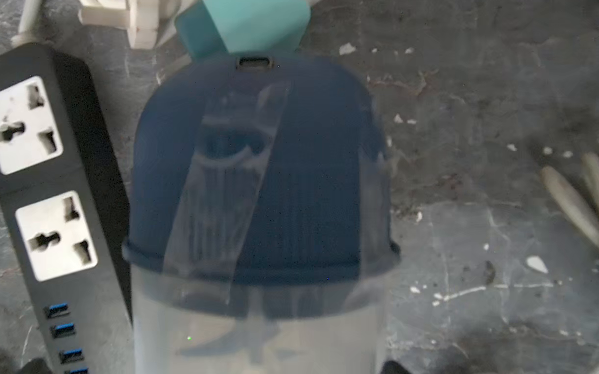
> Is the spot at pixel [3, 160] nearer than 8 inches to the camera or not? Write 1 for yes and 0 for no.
1
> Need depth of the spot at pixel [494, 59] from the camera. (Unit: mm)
163 millimetres.
